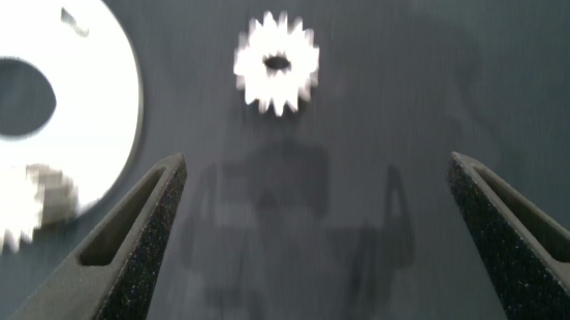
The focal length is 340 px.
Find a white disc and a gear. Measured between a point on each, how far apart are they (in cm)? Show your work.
White disc: at (55, 30), depth: about 17.7 cm
Gear: at (265, 78), depth: about 17.1 cm
Gap across the image: about 11.6 cm
Depth gap = 17.7 - 17.1 = 0.6 cm
Total distance = sqrt(gap across the image^2 + depth gap^2) = sqrt(11.6^2 + 0.6^2) = 11.6 cm
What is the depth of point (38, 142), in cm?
18.1
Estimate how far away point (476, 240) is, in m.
0.105
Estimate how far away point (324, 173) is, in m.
0.191
